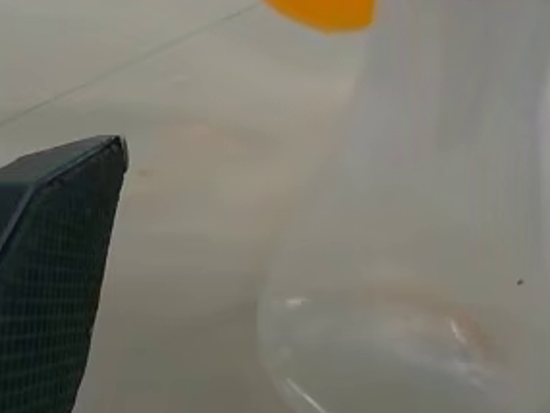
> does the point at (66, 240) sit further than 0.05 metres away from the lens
Yes
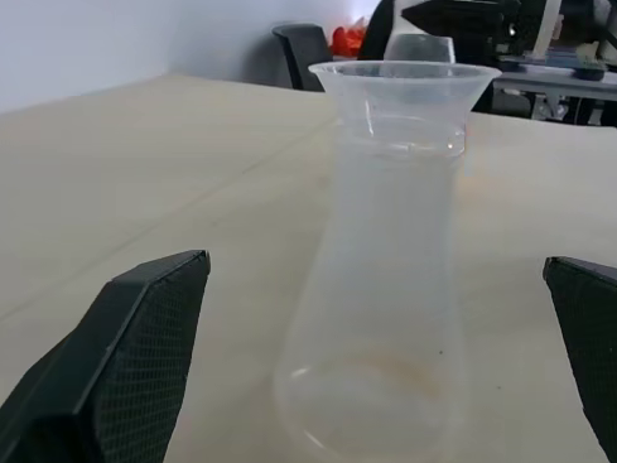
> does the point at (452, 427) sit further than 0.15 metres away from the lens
Yes
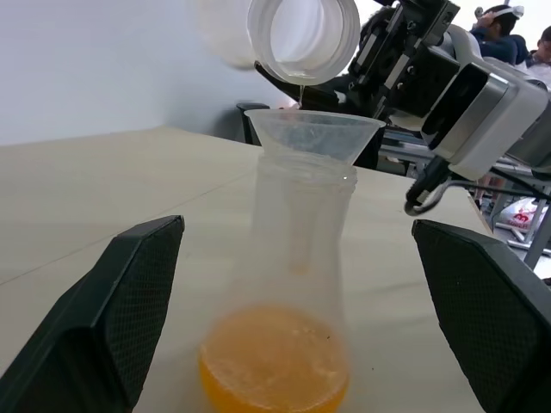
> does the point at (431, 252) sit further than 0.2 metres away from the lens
No
